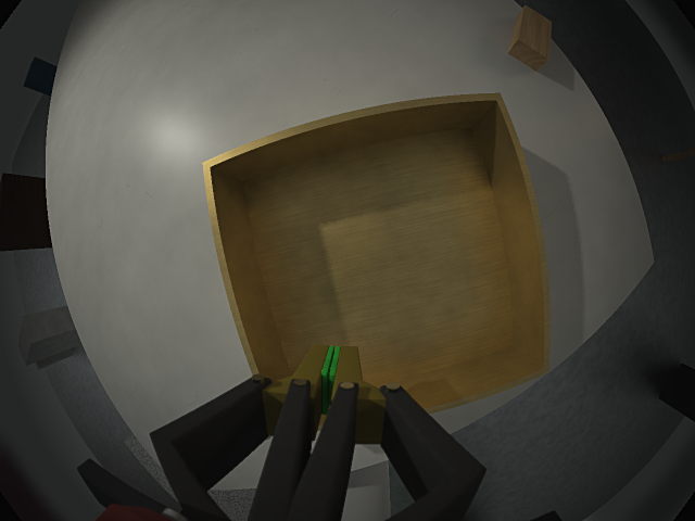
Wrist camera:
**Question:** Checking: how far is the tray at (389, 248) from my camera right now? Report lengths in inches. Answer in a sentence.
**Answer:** The distance from the camera to the tray at (389, 248) is 6.7 inches.

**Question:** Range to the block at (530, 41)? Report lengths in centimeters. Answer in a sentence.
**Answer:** Looking through the camera, the block at (530, 41) is about 12.5 centimeters away.

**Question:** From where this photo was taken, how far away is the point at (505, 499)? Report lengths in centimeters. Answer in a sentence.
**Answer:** The camera sees the point at (505, 499) at a depth of 107.1 centimeters.

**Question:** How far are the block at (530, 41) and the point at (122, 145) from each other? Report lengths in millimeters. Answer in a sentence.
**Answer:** distance from the block at (530, 41) to the point at (122, 145) is roughly 413 millimeters

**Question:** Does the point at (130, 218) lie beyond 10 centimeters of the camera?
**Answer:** Yes.

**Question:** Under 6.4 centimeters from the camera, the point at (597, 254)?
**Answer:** No.

